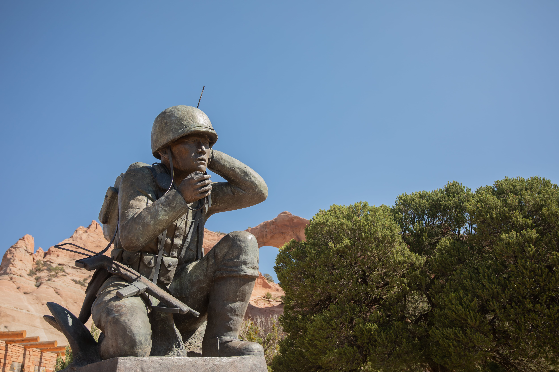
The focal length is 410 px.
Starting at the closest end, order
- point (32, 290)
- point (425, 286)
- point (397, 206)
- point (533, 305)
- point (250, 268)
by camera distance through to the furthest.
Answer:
point (250, 268)
point (533, 305)
point (425, 286)
point (397, 206)
point (32, 290)

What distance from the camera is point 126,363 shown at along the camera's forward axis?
1.90 m

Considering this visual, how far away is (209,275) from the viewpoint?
104 inches

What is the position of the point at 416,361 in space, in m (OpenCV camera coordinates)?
(3.99, 5.11, 11.82)

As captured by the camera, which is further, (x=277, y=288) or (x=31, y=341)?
(x=277, y=288)

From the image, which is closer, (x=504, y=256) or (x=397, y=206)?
(x=504, y=256)

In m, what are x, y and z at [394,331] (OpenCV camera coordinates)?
(3.38, 4.30, 11.99)

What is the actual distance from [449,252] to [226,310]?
12.1 metres

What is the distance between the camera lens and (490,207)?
12.6 m

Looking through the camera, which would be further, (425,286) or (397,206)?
(397,206)

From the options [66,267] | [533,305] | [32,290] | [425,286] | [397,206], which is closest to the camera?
[533,305]

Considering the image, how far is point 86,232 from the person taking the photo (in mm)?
36312

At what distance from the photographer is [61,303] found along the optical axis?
25.2m

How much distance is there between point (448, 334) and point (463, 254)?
119 inches

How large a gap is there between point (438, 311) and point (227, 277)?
10938 mm

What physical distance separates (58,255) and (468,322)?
3193 centimetres

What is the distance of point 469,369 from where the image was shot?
11.0m

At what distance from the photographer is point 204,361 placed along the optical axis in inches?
80.4

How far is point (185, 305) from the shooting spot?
7.84ft

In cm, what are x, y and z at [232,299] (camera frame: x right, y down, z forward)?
(-29, 71, 254)

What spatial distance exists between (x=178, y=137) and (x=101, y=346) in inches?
52.6

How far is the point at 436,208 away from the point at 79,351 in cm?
1513

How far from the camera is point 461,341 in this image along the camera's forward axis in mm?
10883
